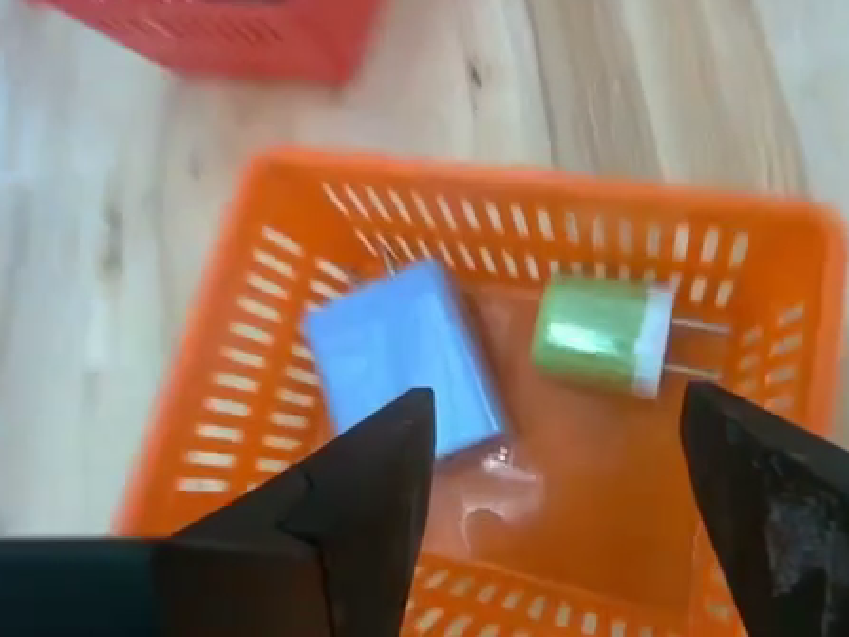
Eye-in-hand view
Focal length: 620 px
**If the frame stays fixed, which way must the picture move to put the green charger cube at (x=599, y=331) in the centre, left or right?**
left

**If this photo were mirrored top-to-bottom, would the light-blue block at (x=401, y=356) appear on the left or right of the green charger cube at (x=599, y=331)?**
left

